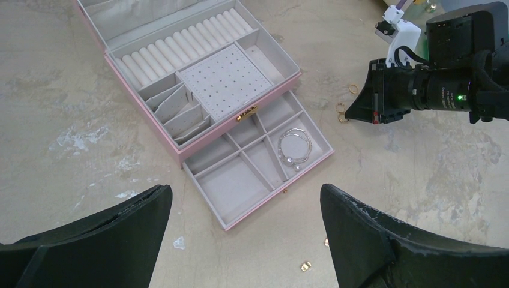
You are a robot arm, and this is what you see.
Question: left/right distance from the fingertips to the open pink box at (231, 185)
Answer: Left: 3.3 cm.

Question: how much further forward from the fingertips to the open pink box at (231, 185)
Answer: 14.1 cm.

